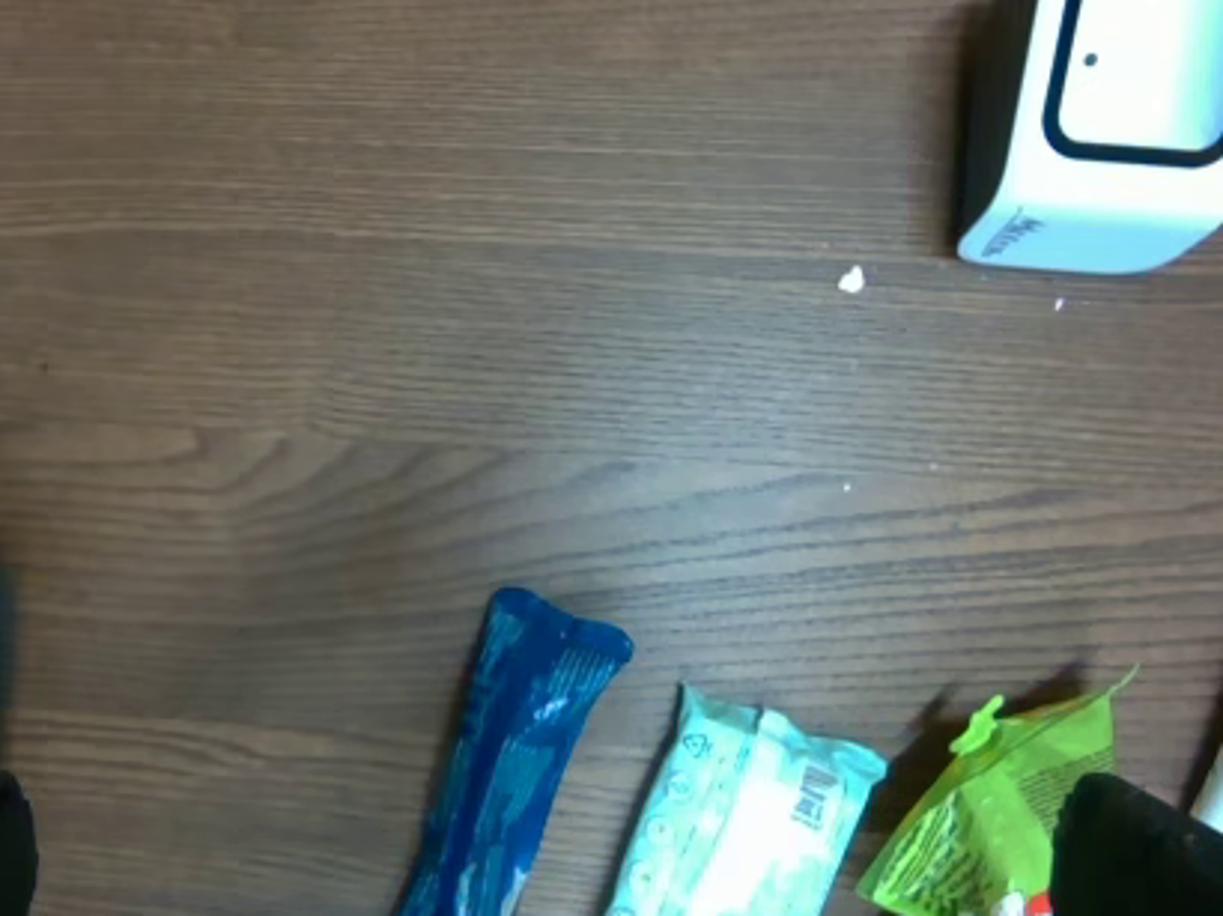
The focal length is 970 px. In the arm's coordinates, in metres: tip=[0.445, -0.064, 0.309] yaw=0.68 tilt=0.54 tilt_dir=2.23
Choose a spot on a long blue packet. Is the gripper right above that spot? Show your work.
Long blue packet: pixel (556, 657)
Where the gripper would land: (516, 634)
Offset right in the image ≈ 0.016 m
Offset up in the image ≈ -0.008 m
Image right, in the arm's axes = (cos(yaw), sin(yaw)) = (cos(0.68), sin(0.68)) = (0.778, 0.629)
Image up, in the arm's axes = (-sin(yaw), cos(yaw)) = (-0.629, 0.778)
Move = offset right × image right + offset up × image up = 0.016 × (0.778, 0.629) + (-0.008) × (-0.629, 0.778) = (0.017, 0.004) m
Goal = tip + move = (0.445, -0.064) + (0.017, 0.004) = (0.462, -0.060) m
Distance to move = √(0.017² + 0.004²) = 0.017 m
Lined up (within 0.02 m)? 0.017 < 0.02, so yes
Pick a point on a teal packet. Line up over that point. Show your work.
Teal packet: pixel (759, 792)
Where the gripper would land: (516, 634)
Offset right in the image ≈ 0.094 m
Offset up in the image ≈ -0.058 m
Image right, in the arm's axes = (cos(yaw), sin(yaw)) = (cos(0.68), sin(0.68)) = (0.778, 0.629)
Image up, in the arm's axes = (-sin(yaw), cos(yaw)) = (-0.629, 0.778)
Move = offset right × image right + offset up × image up = 0.094 × (0.778, 0.629) + (-0.058) × (-0.629, 0.778) = (0.110, 0.014) m
Goal = tip + move = (0.445, -0.064) + (0.110, 0.014) = (0.555, -0.050) m
Distance to move = √(0.110² + 0.014²) = 0.111 m
Already lined up (within 0.02 m)? 0.111 ≥ 0.02, so no
